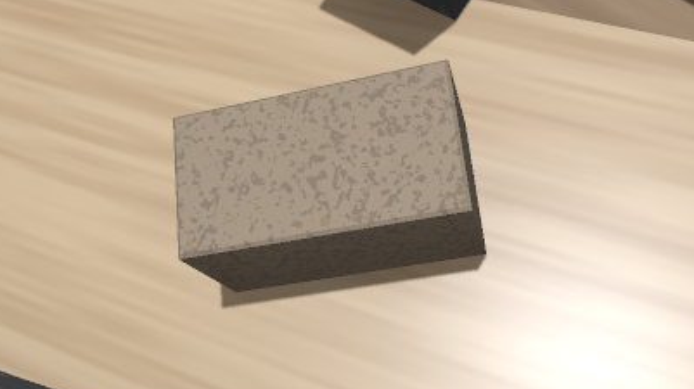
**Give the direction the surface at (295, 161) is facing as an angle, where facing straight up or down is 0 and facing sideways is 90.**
0°

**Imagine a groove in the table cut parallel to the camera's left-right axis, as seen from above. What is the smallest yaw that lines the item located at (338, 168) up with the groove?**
6°

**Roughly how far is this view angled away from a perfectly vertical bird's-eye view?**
23°

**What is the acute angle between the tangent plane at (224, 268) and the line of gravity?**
0°

